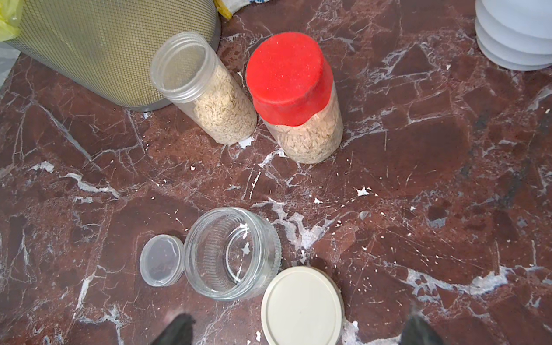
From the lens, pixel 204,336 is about 33 cm away.
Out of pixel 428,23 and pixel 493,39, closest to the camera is pixel 493,39.
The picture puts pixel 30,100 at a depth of 55 cm.
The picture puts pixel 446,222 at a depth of 28 cm.
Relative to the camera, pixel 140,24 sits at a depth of 33 cm.
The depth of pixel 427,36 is 34 cm.
